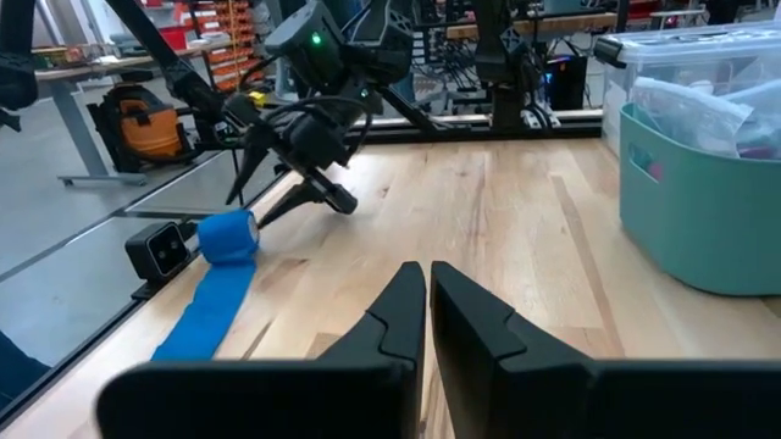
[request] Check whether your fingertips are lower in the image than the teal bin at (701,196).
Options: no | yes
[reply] yes
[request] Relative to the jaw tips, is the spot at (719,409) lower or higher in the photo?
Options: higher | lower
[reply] lower
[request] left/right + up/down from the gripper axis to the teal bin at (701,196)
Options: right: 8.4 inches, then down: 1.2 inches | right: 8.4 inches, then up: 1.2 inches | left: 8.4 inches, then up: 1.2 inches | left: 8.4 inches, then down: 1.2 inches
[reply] right: 8.4 inches, then down: 1.2 inches
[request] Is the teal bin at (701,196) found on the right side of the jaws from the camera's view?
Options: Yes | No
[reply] Yes
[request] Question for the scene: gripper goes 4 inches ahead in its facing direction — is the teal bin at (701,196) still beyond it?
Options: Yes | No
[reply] Yes
